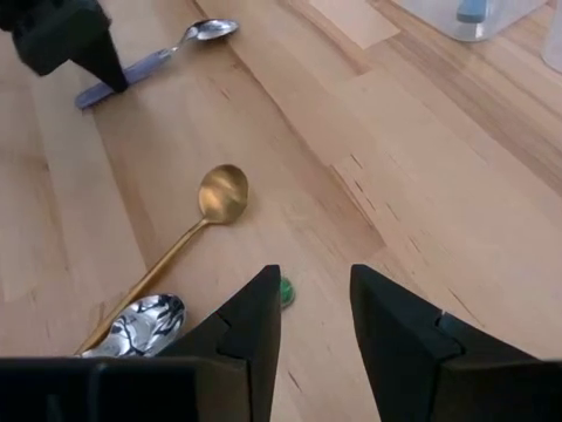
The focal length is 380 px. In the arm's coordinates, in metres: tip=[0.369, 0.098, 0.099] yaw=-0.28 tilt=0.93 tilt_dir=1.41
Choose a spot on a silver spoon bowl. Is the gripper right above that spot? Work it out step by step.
Silver spoon bowl: at (148, 322)
Where the gripper would land: (336, 358)
Gap right in the picture ≈ -0.101 m
Gap up in the picture ≈ 0.018 m
Picture right, in the arm's axes = (cos(yaw), sin(yaw)) = (cos(-0.28), sin(-0.28)) = (0.961, -0.276)
Picture up, in the arm's axes = (-sin(yaw), cos(yaw)) = (0.276, 0.961)
Move = gap right × picture right + gap up × picture up = -0.101 × (0.961, -0.276) + 0.018 × (0.276, 0.961) = (-0.092, 0.045) m
New position = tip + move = (0.369, 0.098) + (-0.092, 0.045) = (0.277, 0.143) m
Length of the move = √((-0.092)² + 0.045²) = 0.102 m
Lined up (within 0.02 m)? 0.102 ≥ 0.02, so no
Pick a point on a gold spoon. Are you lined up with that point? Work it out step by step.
Gold spoon: at (220, 194)
Where the gripper would land: (336, 358)
Gap right in the picture ≈ -0.067 m
Gap up in the picture ≈ 0.100 m
Picture right, in the arm's axes = (cos(yaw), sin(yaw)) = (cos(-0.28), sin(-0.28)) = (0.961, -0.276)
Picture up, in the arm's axes = (-sin(yaw), cos(yaw)) = (0.276, 0.961)
Move = gap right × picture right + gap up × picture up = -0.067 × (0.961, -0.276) + 0.100 × (0.276, 0.961) = (-0.037, 0.115) m
New position = tip + move = (0.369, 0.098) + (-0.037, 0.115) = (0.332, 0.213) m
Length of the move = √((-0.037)² + 0.115²) = 0.121 m
Lined up (within 0.02 m)? 0.121 ≥ 0.02, so no
